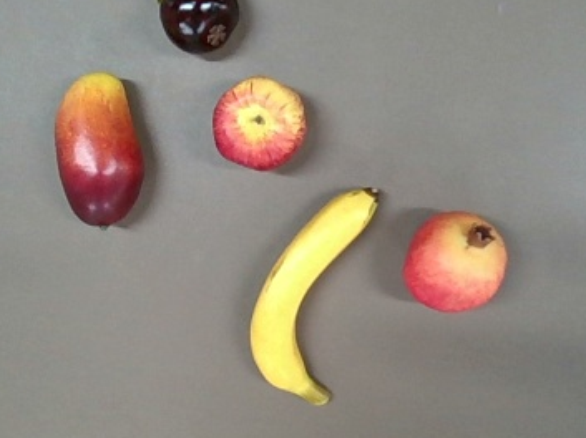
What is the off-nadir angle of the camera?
approx. 8 degrees
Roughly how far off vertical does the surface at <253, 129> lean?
approx. 87 degrees
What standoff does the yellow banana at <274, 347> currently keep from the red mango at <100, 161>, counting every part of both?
approx. 123 mm
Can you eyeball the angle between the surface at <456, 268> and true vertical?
approx. 85 degrees
